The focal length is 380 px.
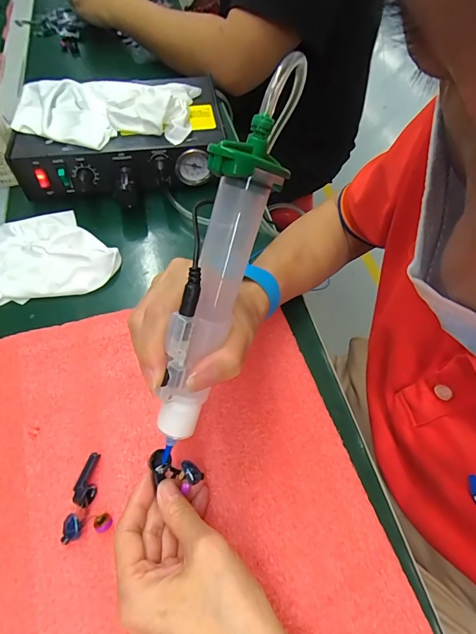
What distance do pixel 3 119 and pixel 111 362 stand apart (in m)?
0.301

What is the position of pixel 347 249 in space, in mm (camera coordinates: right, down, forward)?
(114, -70, 389)

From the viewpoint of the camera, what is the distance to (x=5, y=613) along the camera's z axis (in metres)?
0.227

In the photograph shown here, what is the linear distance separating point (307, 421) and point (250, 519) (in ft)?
0.270

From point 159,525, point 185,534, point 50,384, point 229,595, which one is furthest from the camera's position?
point 50,384

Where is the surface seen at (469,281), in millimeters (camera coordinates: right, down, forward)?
(50, -8, 81)

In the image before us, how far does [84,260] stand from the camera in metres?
0.363

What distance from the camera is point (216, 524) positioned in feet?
0.841

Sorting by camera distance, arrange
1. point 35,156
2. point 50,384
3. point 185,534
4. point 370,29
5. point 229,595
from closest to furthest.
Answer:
point 229,595
point 185,534
point 50,384
point 35,156
point 370,29

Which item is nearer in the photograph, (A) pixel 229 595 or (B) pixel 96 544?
(A) pixel 229 595

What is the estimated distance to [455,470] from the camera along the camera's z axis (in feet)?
0.807

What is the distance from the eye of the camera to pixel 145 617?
184mm

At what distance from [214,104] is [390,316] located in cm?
33.8

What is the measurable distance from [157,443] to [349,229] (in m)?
0.267

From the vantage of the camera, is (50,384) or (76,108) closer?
(50,384)

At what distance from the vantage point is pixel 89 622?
0.742 ft

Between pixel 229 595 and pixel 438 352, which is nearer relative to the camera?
pixel 229 595

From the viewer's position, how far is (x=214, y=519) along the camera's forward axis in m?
0.259

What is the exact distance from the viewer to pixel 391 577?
242 millimetres

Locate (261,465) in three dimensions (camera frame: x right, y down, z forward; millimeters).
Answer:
(17, 110, 279)

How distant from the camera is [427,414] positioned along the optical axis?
10.78 inches

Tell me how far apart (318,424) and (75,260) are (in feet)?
0.876

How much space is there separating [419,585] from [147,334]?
0.789ft
